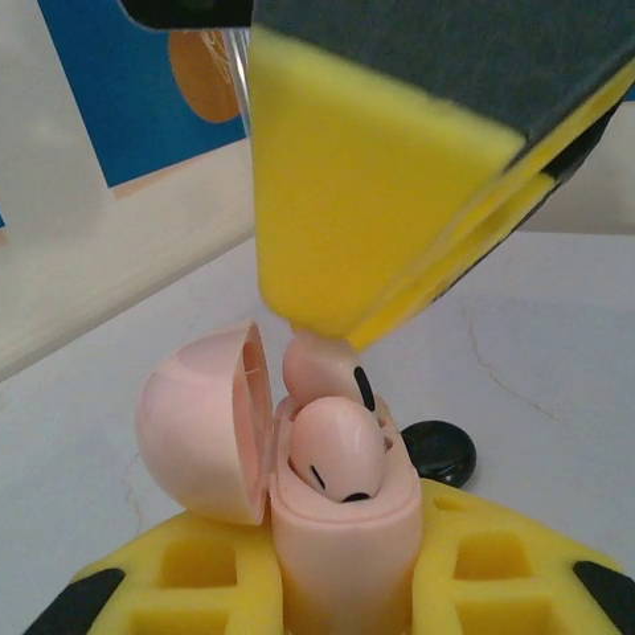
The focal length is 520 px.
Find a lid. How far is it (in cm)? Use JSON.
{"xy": [205, 402], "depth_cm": 6.6}
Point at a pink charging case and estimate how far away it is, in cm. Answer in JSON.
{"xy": [214, 446], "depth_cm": 6.5}
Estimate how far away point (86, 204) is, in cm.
58.5
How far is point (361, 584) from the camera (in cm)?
6.6
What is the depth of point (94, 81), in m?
0.58
